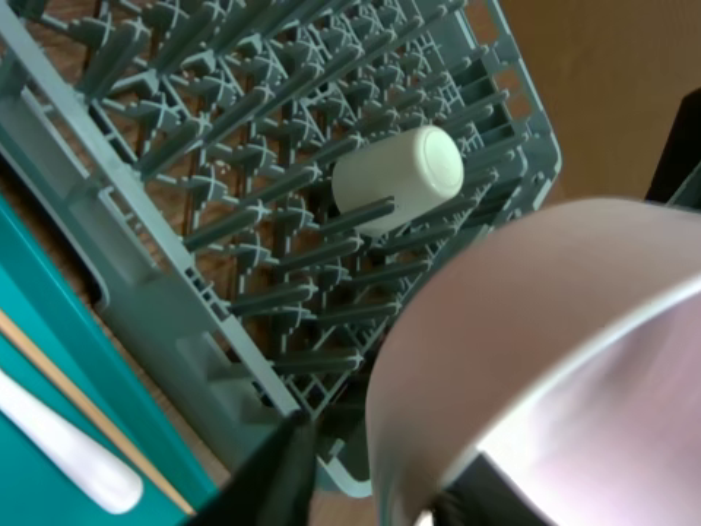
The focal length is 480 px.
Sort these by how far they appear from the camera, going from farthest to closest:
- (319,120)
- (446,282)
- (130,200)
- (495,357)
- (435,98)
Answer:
1. (435,98)
2. (319,120)
3. (130,200)
4. (446,282)
5. (495,357)

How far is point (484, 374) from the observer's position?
72 millimetres

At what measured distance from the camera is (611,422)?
0.132m

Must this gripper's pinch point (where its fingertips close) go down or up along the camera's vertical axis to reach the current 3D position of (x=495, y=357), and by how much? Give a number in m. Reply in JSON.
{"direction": "up", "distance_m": 0.019}

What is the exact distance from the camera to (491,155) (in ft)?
1.826

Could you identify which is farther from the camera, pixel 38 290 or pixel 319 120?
pixel 319 120

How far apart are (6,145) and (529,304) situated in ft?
0.823

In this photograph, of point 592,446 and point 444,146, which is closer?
point 592,446

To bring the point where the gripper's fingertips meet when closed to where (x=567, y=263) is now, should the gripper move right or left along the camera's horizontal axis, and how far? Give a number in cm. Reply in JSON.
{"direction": "right", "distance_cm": 3.3}

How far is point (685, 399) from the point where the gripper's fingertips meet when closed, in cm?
9.5

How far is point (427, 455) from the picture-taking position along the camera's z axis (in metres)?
0.073

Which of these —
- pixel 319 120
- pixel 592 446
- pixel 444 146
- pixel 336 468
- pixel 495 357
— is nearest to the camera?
pixel 495 357

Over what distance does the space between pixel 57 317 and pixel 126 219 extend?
0.073 m

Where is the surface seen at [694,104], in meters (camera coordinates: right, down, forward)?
(0.108, -0.050, 0.142)

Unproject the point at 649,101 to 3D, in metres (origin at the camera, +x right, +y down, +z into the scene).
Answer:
(0.447, -0.242, 0.684)

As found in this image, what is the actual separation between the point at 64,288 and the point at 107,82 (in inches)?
4.52

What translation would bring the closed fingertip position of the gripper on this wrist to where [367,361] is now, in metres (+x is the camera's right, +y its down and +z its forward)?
(0.011, 0.047, 0.293)

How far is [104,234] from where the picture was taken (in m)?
0.237

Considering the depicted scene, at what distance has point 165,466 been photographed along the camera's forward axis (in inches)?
11.21

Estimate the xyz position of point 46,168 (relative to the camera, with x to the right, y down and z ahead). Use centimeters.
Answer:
(-14.2, -4.4, 22.7)

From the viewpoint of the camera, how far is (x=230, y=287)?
332 mm

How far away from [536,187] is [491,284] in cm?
47.8

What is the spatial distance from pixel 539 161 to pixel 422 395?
0.558 meters

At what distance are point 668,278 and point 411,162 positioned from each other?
0.914ft

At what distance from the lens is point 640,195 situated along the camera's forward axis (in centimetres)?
75.1

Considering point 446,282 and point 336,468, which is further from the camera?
point 336,468

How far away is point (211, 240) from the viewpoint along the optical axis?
0.291 m
